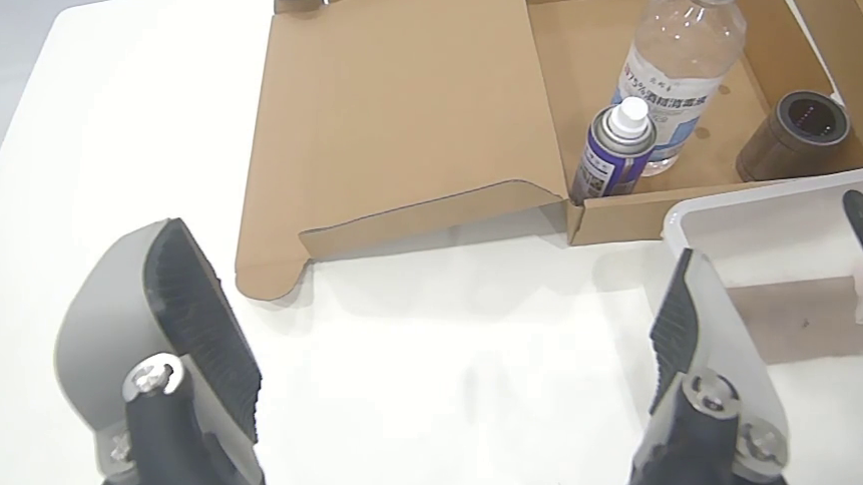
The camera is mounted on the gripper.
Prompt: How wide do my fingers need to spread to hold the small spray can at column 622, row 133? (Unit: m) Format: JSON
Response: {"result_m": 0.040}

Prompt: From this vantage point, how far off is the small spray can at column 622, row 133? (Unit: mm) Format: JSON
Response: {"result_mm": 303}

